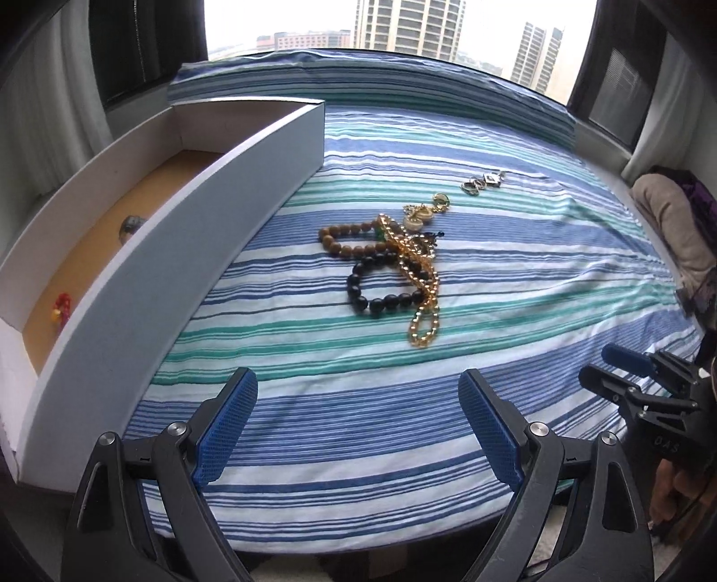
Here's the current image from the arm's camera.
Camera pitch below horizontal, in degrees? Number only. 55
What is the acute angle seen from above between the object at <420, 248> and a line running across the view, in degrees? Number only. 78
